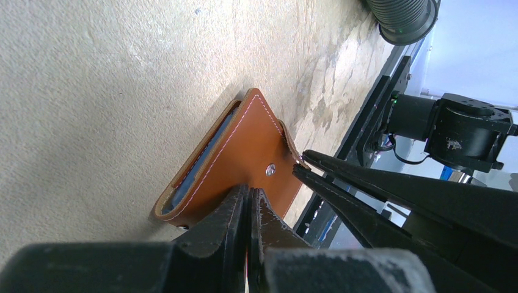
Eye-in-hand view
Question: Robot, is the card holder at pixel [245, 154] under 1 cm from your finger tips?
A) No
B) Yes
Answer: A

